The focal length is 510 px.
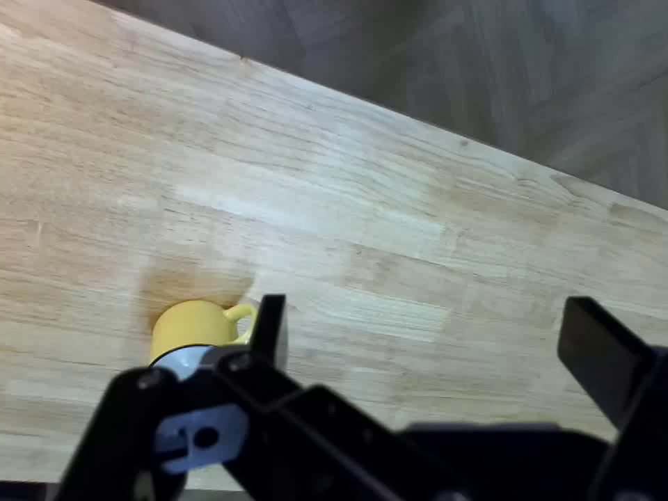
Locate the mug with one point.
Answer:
(190, 328)

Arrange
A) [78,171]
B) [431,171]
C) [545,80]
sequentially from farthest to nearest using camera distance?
[545,80] > [431,171] > [78,171]

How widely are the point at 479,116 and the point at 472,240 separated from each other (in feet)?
2.90

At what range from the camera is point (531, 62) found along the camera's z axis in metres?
1.32

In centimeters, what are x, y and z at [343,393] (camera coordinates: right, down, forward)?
(1.2, 17.7, 62.9)

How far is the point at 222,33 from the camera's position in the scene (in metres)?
1.12

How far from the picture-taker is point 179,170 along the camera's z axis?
458 mm

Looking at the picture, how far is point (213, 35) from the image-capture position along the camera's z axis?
3.655ft

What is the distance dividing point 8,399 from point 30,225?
0.658 ft

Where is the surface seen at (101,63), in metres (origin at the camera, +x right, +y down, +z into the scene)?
(-0.185, -0.149, 0.406)

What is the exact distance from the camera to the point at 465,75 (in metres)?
1.29

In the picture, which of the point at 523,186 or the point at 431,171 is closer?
the point at 431,171

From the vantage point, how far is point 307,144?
18.75 inches

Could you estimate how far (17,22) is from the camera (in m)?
0.38

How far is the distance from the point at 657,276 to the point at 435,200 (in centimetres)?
35.4

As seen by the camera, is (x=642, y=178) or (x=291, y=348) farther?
(x=642, y=178)

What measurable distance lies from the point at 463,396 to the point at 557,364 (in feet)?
0.46

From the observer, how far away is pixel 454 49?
1.26 m
